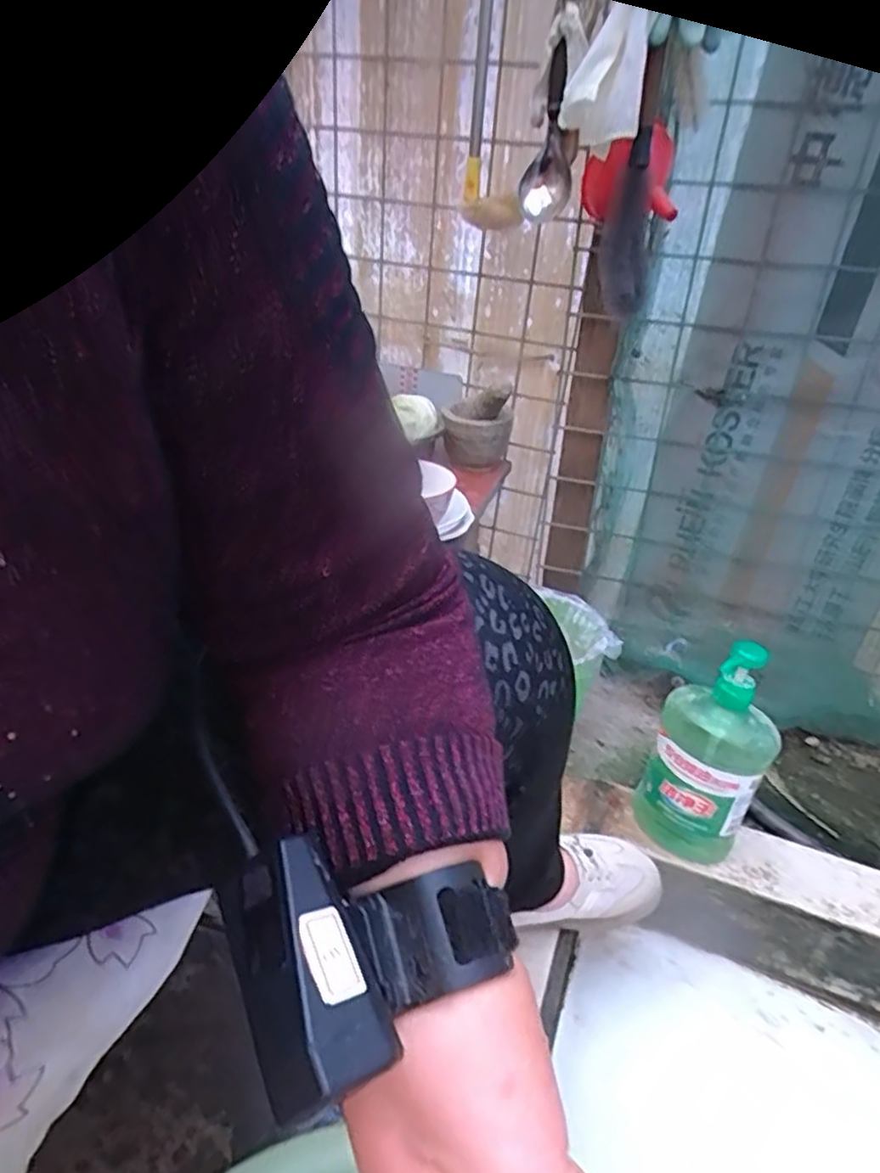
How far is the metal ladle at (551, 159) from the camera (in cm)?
83.3
